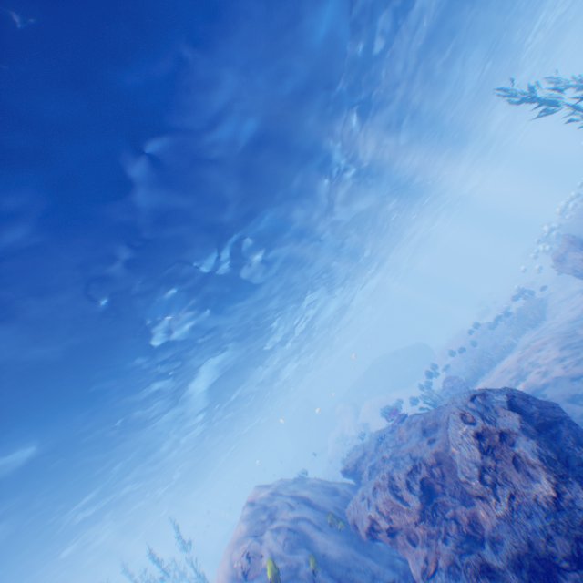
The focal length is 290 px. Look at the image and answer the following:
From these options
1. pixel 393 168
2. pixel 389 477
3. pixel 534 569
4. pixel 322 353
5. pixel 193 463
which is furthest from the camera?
pixel 322 353

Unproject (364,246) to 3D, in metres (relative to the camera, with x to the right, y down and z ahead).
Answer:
(6.55, -4.03, 26.05)

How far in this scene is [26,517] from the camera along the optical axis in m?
14.4

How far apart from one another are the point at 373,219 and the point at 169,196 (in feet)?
58.1

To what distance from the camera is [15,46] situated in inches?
190

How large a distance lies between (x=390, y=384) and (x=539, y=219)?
63.2m

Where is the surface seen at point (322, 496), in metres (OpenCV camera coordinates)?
(1.08, 7.07, 10.03)

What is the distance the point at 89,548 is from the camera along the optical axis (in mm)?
24562

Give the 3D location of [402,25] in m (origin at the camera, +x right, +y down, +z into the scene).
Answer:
(4.27, -10.25, 11.25)

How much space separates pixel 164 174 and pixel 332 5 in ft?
23.0

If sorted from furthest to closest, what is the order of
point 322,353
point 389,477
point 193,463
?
point 322,353, point 193,463, point 389,477

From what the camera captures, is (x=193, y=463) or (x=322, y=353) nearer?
(x=193, y=463)

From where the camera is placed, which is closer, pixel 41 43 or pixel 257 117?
pixel 41 43

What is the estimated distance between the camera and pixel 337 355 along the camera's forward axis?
61.9 metres

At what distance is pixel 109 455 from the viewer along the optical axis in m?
16.5

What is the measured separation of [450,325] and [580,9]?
48145mm

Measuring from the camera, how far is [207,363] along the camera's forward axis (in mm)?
17922

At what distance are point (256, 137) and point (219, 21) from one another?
314cm

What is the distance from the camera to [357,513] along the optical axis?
24.5ft

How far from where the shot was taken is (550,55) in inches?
1188

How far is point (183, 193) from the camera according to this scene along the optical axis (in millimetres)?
8977

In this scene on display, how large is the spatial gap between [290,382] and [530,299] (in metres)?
30.2

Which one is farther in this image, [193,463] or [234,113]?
[193,463]
